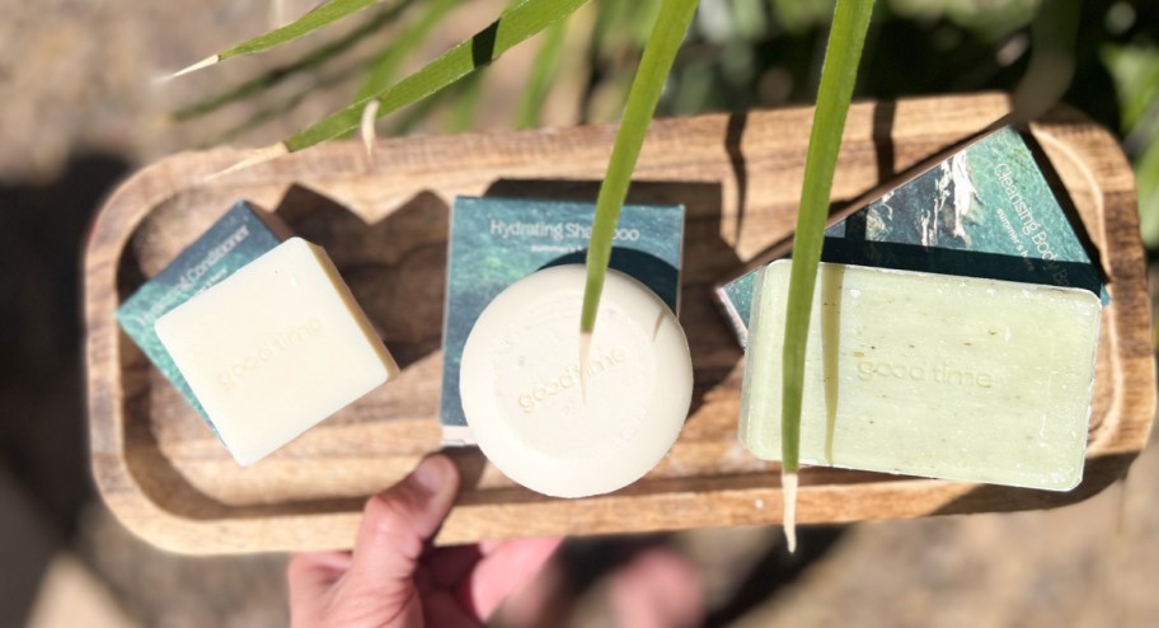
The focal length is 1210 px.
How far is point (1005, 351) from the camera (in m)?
0.33
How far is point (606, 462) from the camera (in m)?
0.33
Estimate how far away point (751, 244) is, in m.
0.38
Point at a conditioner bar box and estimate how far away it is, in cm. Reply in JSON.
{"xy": [193, 280], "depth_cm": 36.4}
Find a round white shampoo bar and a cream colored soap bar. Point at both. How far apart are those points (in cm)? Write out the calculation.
Round white shampoo bar: pixel (550, 393), depth ≈ 33.0 cm
Cream colored soap bar: pixel (930, 375), depth ≈ 33.0 cm
Gap in the image plane ≈ 10.4 cm
Depth gap = 33.0 − 33.0 = 0.0 cm
Distance = √(gap in the image plane² + depth gap²) = √(10.4² + 0.0²) = 10.4 cm
